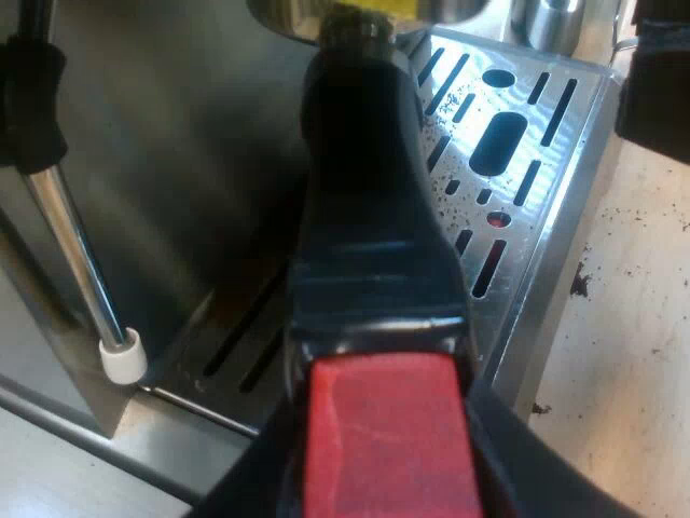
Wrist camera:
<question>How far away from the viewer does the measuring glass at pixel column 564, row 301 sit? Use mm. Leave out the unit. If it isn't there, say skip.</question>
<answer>skip</answer>
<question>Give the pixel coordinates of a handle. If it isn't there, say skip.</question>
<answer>column 367, row 216</answer>
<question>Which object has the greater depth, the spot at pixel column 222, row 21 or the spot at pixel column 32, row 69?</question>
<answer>spot at pixel column 222, row 21</answer>
